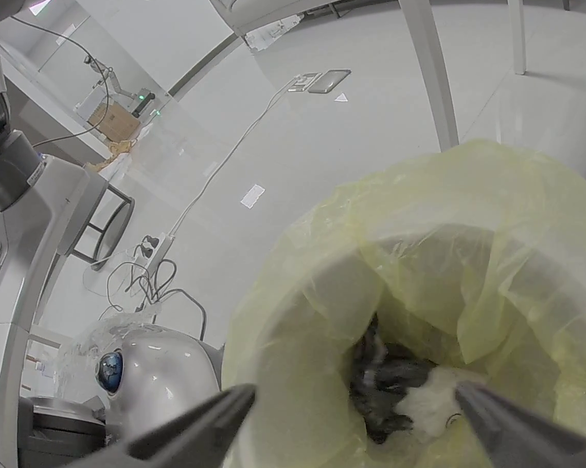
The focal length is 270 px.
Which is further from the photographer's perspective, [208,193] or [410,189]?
[208,193]

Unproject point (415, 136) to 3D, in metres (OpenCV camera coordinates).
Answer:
(0.256, -0.216, 0.520)

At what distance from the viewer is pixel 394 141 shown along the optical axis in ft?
1.797

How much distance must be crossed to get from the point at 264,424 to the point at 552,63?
2.874 feet

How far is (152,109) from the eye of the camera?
3.521 metres

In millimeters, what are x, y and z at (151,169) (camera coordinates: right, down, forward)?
(-934, -418, 1680)

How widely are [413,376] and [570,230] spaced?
162 mm

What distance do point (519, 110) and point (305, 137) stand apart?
555 mm

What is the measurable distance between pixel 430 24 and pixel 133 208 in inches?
64.63

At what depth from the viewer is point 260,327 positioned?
18.0 cm

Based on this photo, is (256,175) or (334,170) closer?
(334,170)

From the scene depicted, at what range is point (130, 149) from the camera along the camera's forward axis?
2.875 meters

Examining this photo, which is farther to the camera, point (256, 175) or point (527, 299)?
point (256, 175)

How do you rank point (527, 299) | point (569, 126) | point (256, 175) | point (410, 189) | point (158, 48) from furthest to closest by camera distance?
point (158, 48), point (256, 175), point (569, 126), point (410, 189), point (527, 299)

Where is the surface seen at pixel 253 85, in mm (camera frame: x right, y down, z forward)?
(-233, -792, 1361)

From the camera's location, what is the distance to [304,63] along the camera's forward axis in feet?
3.728

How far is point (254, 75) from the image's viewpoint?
4.854 ft

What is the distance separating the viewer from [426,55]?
0.273 metres

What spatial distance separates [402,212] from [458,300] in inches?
2.55

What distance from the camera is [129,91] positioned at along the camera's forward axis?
3.347 meters

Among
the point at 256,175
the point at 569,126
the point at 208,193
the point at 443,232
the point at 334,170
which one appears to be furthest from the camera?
the point at 208,193

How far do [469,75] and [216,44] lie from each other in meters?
3.538

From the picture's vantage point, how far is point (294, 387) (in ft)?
0.567
